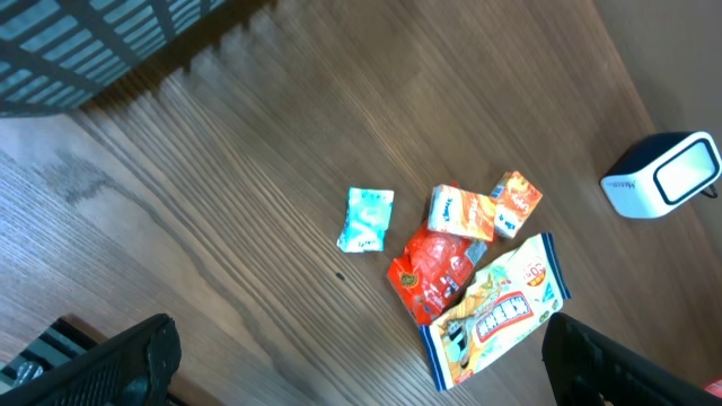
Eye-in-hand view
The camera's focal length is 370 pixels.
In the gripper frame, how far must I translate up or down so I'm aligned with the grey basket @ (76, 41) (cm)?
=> Up 6.5 cm
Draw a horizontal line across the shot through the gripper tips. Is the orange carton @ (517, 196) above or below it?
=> Above
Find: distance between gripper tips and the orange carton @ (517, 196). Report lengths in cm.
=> 42.6 cm
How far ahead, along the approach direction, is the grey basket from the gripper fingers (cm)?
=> 15.3 cm
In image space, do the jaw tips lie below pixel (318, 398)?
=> No
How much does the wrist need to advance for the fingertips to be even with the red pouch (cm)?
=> 28.1 cm
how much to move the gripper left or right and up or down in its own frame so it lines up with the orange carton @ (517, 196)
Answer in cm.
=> Right 19.9 cm and down 12.5 cm
